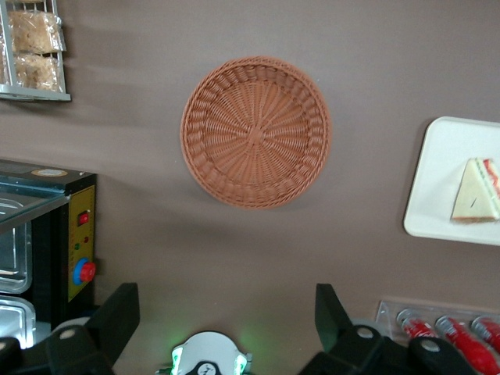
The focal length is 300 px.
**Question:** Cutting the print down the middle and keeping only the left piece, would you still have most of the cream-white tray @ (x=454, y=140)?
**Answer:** no

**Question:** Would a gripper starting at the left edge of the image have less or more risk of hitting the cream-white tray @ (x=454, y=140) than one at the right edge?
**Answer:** less

